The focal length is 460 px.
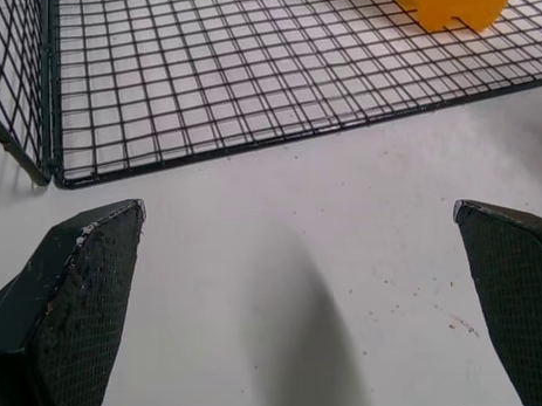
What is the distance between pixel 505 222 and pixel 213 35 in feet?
0.629

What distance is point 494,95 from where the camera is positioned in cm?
20.9

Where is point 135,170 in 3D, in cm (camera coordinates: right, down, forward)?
(-5.3, -1.3, 17.7)

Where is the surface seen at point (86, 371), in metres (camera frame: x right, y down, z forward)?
(-0.028, 0.026, 0.071)

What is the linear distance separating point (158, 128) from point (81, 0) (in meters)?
0.125

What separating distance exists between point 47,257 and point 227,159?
11.6cm

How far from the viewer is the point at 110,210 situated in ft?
0.305

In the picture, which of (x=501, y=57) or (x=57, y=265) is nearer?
(x=57, y=265)

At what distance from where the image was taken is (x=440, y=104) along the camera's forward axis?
20.4 centimetres

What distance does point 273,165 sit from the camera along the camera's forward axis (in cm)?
18.0

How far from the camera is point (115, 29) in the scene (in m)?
0.239

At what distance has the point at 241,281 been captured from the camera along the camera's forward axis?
148mm

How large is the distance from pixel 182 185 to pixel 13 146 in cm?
5.8

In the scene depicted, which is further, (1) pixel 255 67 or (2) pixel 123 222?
(1) pixel 255 67

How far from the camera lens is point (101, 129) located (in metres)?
0.192

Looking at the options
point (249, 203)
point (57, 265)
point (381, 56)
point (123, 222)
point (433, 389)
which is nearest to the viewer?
point (57, 265)

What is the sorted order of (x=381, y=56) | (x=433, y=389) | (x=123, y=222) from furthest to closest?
(x=381, y=56)
(x=433, y=389)
(x=123, y=222)

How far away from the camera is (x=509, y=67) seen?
0.728 ft

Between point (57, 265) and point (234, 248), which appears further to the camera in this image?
point (234, 248)

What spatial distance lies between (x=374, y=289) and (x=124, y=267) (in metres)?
0.083

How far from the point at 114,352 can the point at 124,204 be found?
0.031 meters

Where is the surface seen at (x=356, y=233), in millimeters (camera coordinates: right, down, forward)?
(29, 10, 160)

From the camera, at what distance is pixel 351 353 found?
0.439ft
